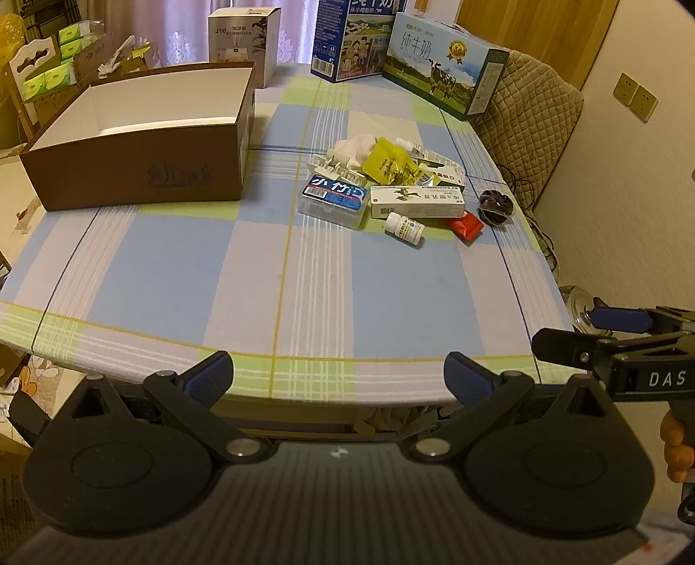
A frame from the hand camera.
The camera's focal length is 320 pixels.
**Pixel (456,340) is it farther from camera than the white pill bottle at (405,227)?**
nope

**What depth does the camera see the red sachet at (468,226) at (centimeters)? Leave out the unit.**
40.5

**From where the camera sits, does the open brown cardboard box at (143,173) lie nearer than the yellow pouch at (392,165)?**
yep

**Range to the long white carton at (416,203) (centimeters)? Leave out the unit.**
38.8

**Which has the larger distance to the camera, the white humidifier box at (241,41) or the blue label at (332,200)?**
white humidifier box

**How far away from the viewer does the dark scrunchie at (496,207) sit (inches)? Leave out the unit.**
16.5

